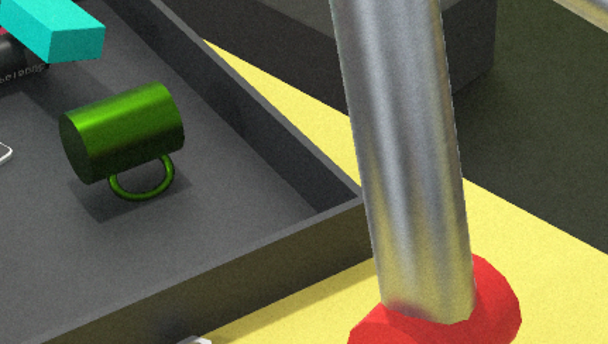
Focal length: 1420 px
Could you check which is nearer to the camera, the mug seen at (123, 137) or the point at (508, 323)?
point at (508, 323)
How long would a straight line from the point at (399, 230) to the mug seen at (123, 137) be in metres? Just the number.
0.43
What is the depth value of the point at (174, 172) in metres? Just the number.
1.47
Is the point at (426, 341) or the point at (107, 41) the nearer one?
point at (426, 341)
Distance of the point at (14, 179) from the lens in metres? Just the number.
1.50
